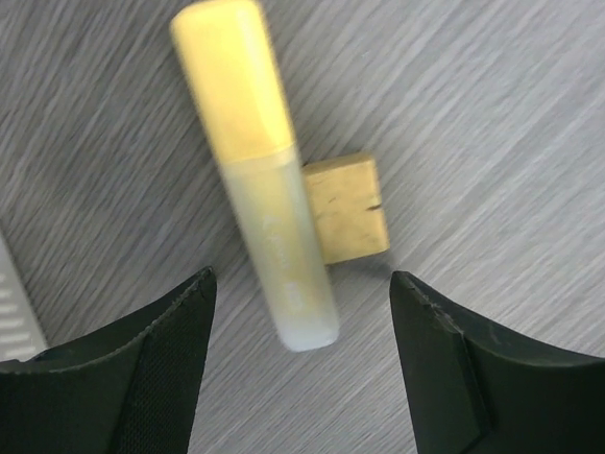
Please report the distance between the lens and the surface at [593, 113]. (Unit: inches)
5.1
If I'm looking through this camera, how far away is the surface at [522, 2]? (Unit: inches)
4.6
State how much farther from the camera the surface at [438, 427] is than the surface at [501, 417]. (Unit: inches)
1.2
Are the camera and the surface at [387, 86] separated by more than 2 in? Answer yes or no.
Yes
Please tell me the depth of the surface at [453, 120] as seen from the camera. (Unit: inches)
5.2
How far is the surface at [27, 206] from where the picture was taken? (Unit: inches)
5.6
In the actual world, the surface at [522, 2] is how far from the surface at [501, 417]? (Unit: inches)
4.5
